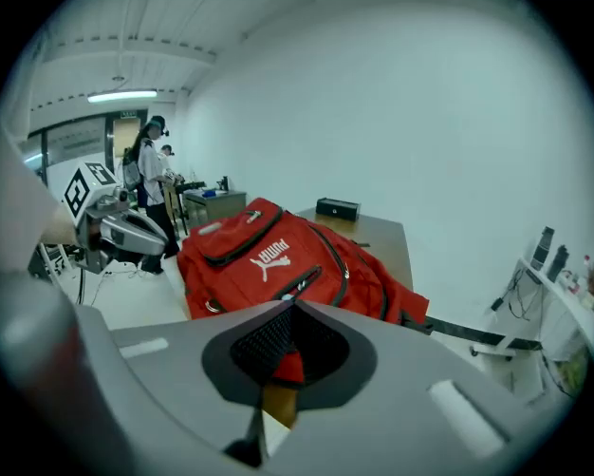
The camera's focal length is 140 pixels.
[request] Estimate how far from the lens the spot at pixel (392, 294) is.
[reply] 218 mm
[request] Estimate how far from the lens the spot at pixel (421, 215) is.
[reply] 686 mm
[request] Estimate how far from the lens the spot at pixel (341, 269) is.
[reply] 289 mm
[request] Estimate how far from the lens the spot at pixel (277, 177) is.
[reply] 1242 mm
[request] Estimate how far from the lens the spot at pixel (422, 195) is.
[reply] 650 mm
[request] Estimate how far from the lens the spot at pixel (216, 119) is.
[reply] 1505 mm
